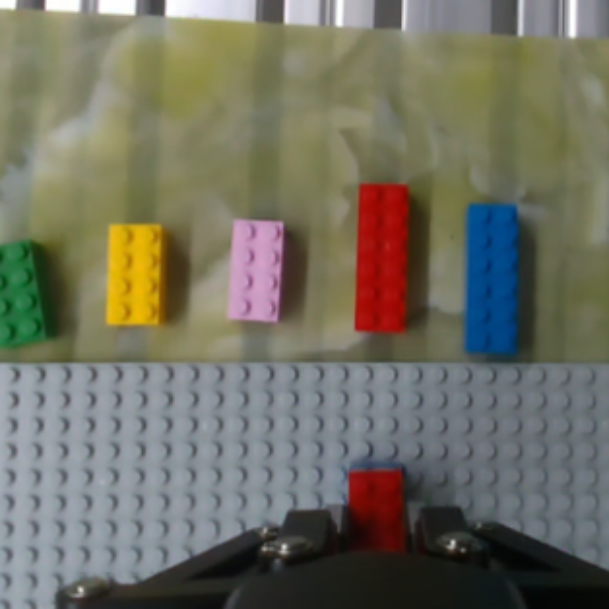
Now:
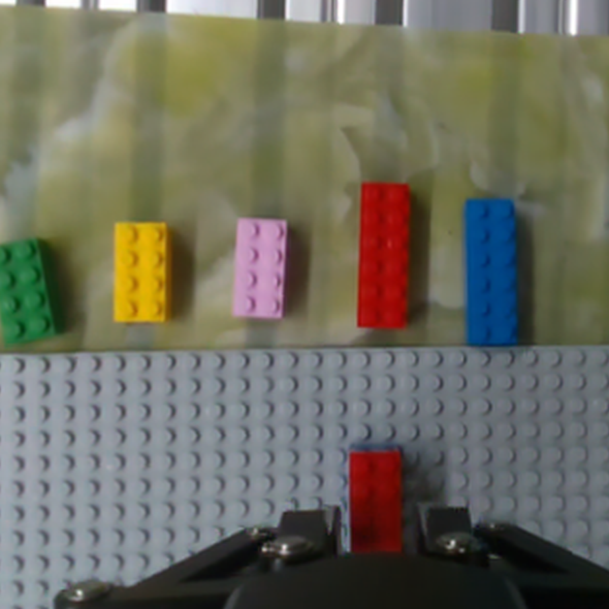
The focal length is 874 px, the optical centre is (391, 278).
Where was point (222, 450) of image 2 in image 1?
[218, 467]
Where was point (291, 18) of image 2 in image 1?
[290, 22]
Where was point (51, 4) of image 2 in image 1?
[50, 8]
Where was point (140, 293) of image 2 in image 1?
[134, 296]
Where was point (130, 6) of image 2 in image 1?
[129, 10]
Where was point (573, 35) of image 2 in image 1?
[572, 38]
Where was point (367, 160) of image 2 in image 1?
[366, 162]
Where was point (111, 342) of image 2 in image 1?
[104, 347]
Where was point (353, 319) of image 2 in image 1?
[351, 322]
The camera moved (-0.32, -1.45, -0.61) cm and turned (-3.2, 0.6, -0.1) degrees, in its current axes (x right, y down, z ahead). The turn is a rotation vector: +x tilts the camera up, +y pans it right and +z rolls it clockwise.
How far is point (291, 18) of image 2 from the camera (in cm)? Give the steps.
In image 1: (290, 22)
Lens distortion: small
With the camera's turn undone = (290, 22) rotated by (3.2, -0.6, 0.1) degrees = (279, -32)
Parallax in y = -32 − 18 = -50 px
Pixels from centre = -32 − 278 = -310 px
Depth = (focal length × move down − pixels from centre × move ahead) / parallax = (874 × (-1.45) − (-310) × (-0.61)) / (-50) = (-1267.3 − 189.1) / (-50) = -1456.4 / (-50) = 29.1 cm
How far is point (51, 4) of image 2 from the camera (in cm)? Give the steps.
In image 1: (50, 8)
Lens distortion: small
With the camera's turn undone = (50, 8) rotated by (3.2, -0.6, 0.1) degrees = (33, -48)
Parallax in y = -48 − 4 = -52 px
Pixels from centre = -48 − 278 = -326 px
Depth = (focal length × move down − pixels from centre × move ahead) / parallax = (874 × (-1.45) − (-326) × (-0.61)) / (-52) = (-1267.3 − 198.86) / (-52) = -1466.16 / (-52) = 28.2 cm
